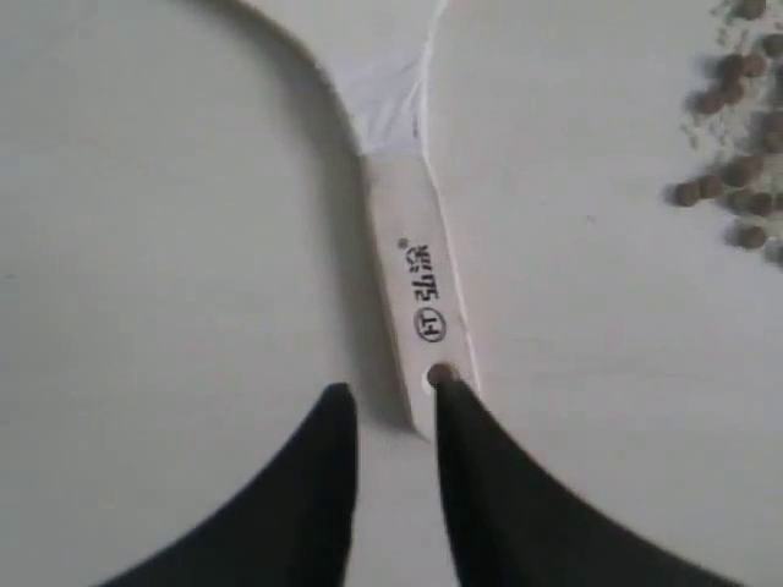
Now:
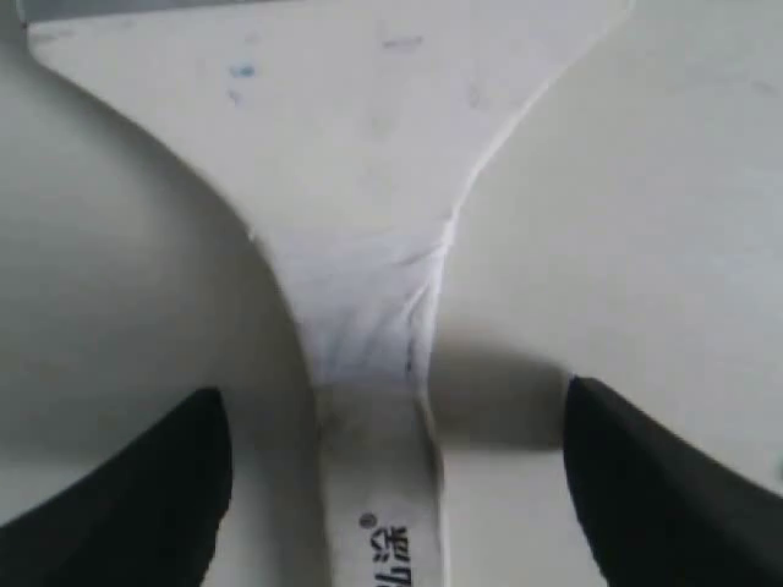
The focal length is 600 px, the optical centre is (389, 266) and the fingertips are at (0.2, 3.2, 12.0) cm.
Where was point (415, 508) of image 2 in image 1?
[430, 229]
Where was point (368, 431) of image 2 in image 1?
[396, 181]
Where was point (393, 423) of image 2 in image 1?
[409, 174]
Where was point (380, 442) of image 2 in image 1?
[403, 188]
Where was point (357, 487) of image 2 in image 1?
[394, 220]
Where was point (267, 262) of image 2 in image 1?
[326, 81]
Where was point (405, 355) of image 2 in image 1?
[412, 126]
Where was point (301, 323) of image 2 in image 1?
[349, 112]
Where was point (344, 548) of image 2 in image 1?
[390, 265]
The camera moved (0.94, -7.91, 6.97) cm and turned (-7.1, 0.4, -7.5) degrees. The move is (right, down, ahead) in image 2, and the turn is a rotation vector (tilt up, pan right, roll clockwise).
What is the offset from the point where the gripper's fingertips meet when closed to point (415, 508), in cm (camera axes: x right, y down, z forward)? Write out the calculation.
Same point in image 1: (430, 229)
Lens distortion: small
Without the rotation = (430, 229) rotated by (7.1, -0.4, 7.5) degrees = (436, 159)
Parallax in y = 159 − 508 = -349 px
Pixels from centre = 159 − 266 = -107 px
Depth = (focal length × move down − pixels from centre × move ahead) / parallax = (600 × (-7.91) − (-107) × 6.97) / (-349) = (-4746 − (-745.79)) / (-349) = -4000.21 / (-349) = 11.5 cm
Right of the camera = (x − centre x) × depth / focal length = (415 − 389) × 11.5 / 600 = 0.5 cm
Down from the camera = (y − centre y) × depth / focal length = (508 − 266) × 11.5 / 600 = 4.6 cm
From the fingertips = (right, down, depth) − fingertips = (0.5, 4.6, 11.5) − (0.2, 3.2, 12.0) = (0.3, 1.4, -0.5) cm
Between the fingers? maybe
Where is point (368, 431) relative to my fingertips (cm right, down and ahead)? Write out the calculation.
Same point in image 1: (396, 181)
Lens distortion: small
Without the rotation = (396, 181) rotated by (7.1, -0.4, 7.5) degrees = (408, 105)
Parallax in y = 105 − 431 = -326 px
Pixels from centre = 105 − 266 = -161 px
Depth = (focal length × move down − pixels from centre × move ahead) / parallax = (600 × (-7.91) − (-161) × 6.97) / (-326) = (-4746 − (-1122.17)) / (-326) = -3623.83 / (-326) = 11.1 cm
Right of the camera = (x − centre x) × depth / focal length = (368 − 389) × 11.1 / 600 = -0.4 cm
Down from the camera = (y − centre y) × depth / focal length = (431 − 266) × 11.1 / 600 = 3.1 cm
From the fingertips = (right, down, depth) − fingertips = (-0.4, 3.1, 11.1) − (0.2, 3.2, 12.0) = (-0.6, -0.1, -0.9) cm
Between the fingers? yes
